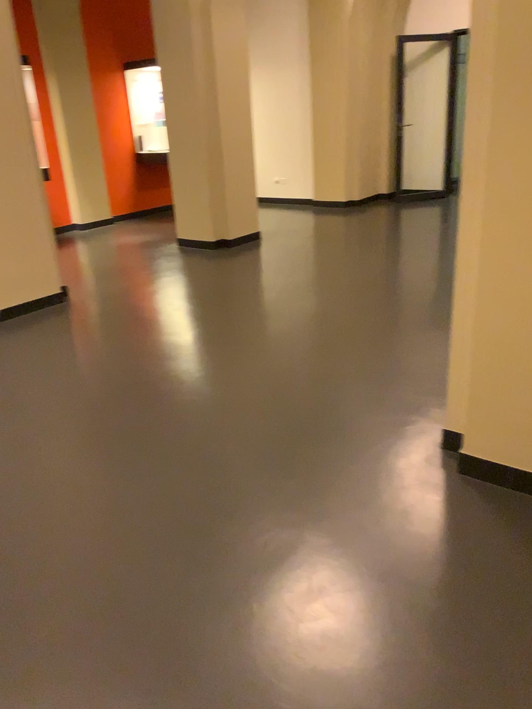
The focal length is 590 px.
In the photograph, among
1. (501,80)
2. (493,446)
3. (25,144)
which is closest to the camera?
(501,80)

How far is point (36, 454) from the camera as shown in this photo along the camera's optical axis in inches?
104

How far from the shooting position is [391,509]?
2.14 m

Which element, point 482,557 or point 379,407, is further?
point 379,407

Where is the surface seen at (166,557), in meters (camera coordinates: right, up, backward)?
(-0.33, -0.71, -1.98)

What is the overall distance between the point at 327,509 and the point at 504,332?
2.92ft

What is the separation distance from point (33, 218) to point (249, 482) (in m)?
3.15

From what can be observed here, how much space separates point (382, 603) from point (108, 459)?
1351 millimetres

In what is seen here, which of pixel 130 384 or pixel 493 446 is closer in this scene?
pixel 493 446

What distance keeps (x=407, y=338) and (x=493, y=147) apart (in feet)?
6.04

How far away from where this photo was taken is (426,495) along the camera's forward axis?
7.22ft

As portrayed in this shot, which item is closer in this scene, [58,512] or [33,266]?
[58,512]

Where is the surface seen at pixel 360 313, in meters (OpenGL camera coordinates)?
(0.67, 0.24, -4.13)

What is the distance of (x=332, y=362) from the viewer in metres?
3.39

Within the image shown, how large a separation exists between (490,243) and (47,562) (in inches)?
72.1

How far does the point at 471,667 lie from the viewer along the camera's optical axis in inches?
60.4

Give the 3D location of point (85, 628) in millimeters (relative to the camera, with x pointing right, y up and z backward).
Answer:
(-523, -824, -1718)

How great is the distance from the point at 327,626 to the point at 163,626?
47cm

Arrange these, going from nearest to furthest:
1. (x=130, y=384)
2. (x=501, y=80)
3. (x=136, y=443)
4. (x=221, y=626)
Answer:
1. (x=221, y=626)
2. (x=501, y=80)
3. (x=136, y=443)
4. (x=130, y=384)

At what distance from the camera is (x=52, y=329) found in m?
4.23

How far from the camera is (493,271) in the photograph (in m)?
1.97

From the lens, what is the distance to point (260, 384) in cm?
319

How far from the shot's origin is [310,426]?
2740 millimetres
